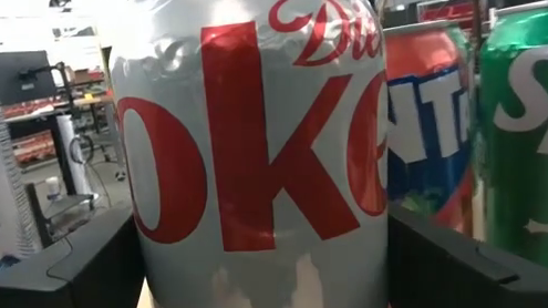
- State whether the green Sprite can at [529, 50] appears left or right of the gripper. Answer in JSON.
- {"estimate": "right"}
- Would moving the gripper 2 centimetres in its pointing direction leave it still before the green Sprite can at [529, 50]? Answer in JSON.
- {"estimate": true}
